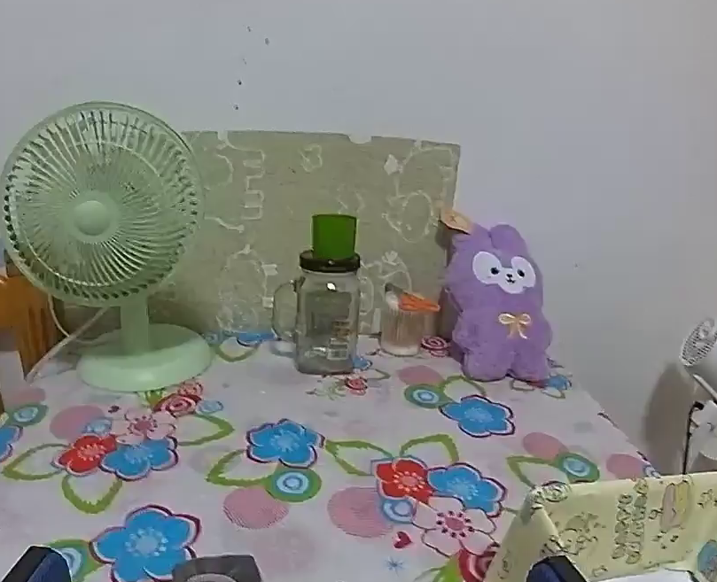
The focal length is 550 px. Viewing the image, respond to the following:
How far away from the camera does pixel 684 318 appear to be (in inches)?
34.26

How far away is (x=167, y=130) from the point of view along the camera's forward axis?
48.9cm

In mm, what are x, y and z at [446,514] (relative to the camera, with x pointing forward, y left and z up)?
(417, -75, -179)

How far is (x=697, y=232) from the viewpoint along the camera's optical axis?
2.710 ft

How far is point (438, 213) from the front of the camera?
76.6 centimetres

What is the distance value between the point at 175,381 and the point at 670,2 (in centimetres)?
95.2

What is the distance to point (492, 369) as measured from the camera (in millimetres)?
668

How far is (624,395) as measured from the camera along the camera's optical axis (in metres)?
0.898

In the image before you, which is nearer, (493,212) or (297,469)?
(297,469)

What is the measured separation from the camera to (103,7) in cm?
61.4

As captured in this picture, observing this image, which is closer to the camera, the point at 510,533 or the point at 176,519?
the point at 510,533

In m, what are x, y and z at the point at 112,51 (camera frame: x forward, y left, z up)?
(0.635, 0.314, 0.339)

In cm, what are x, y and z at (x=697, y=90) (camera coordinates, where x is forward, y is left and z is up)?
(75.2, -57.4, 36.5)

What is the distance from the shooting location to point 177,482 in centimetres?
42.7

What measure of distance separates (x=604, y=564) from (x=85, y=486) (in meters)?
0.423

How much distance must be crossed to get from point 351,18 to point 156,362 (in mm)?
514

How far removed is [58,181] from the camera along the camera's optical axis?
0.462m

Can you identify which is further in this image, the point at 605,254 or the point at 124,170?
the point at 605,254

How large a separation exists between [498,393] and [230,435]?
323 millimetres

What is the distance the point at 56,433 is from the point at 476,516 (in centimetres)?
41.4

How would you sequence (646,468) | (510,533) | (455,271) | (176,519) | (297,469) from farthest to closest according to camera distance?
1. (455,271)
2. (646,468)
3. (297,469)
4. (176,519)
5. (510,533)

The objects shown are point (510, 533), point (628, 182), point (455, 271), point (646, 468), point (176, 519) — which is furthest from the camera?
point (628, 182)

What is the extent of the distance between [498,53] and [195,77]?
0.412 m
